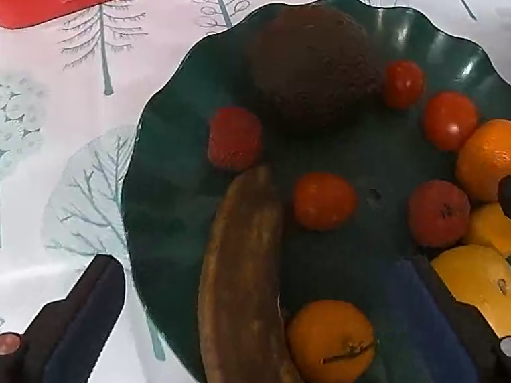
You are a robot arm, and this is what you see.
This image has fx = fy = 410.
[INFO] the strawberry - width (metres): 0.026
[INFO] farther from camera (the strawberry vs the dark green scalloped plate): dark green scalloped plate
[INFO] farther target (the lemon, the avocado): avocado
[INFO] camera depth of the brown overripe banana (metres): 0.149
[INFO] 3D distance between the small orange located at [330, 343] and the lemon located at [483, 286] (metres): 0.068
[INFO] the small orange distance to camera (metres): 0.154
